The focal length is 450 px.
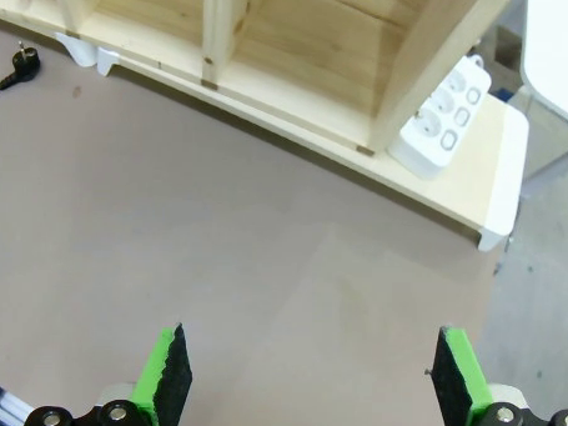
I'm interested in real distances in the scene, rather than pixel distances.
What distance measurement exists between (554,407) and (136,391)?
1.867 m

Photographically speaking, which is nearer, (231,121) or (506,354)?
(231,121)

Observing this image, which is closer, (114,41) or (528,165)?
(114,41)

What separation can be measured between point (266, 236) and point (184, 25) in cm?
27.0

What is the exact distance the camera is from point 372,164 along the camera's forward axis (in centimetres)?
50.6

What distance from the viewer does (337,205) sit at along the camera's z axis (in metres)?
0.542

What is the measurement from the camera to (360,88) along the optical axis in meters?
0.516

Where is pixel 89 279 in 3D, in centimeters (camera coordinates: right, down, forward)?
(-21.5, 7.3, 46.5)

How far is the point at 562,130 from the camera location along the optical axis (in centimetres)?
183.6

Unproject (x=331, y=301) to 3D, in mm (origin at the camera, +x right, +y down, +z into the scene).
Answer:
(54, 101, 506)

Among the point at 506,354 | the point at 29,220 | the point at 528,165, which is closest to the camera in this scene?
the point at 29,220

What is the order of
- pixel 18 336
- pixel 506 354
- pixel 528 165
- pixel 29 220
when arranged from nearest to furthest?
pixel 18 336 → pixel 29 220 → pixel 506 354 → pixel 528 165

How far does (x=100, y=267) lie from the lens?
472 millimetres

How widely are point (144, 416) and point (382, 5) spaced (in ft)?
1.798

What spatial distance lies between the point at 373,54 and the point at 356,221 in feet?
0.689

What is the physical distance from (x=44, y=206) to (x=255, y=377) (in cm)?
31.0

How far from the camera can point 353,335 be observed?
19.62 inches

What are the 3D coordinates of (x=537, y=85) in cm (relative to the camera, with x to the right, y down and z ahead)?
(44.4, -22.4, 68.6)

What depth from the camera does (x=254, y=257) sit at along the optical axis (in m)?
0.506

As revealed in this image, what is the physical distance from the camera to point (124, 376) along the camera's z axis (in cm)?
44.1

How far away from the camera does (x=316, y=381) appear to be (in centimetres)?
47.5

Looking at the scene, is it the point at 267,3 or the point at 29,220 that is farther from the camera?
the point at 267,3

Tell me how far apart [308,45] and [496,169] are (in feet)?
0.932
